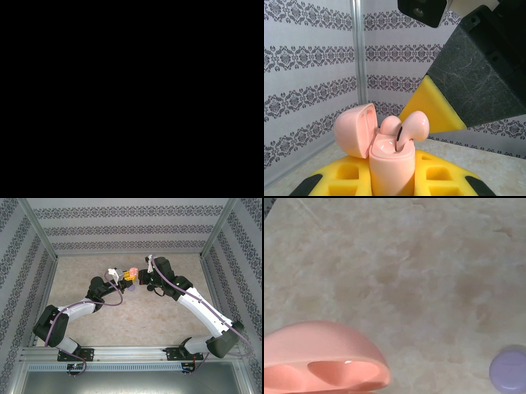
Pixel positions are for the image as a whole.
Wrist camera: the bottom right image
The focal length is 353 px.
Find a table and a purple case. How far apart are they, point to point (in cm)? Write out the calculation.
Table: pixel (472, 231), depth ≈ 50.7 cm
Purple case: pixel (513, 370), depth ≈ 37.7 cm
Gap across the image ≈ 18.1 cm
Depth gap = 50.7 − 37.7 = 13.0 cm
Distance = √(gap across the image² + depth gap²) = √(18.1² + 13.0²) = 22.3 cm
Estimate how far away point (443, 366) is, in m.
0.432
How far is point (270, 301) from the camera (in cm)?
61.6
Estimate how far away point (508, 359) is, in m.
0.384
